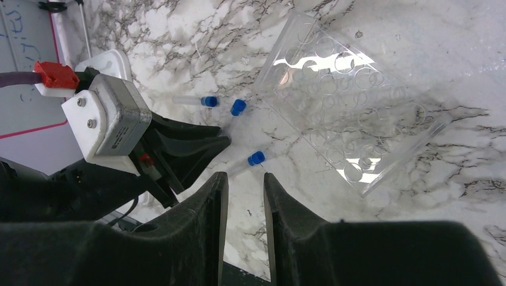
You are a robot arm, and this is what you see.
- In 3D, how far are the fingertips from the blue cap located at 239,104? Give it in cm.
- 15.4 cm.
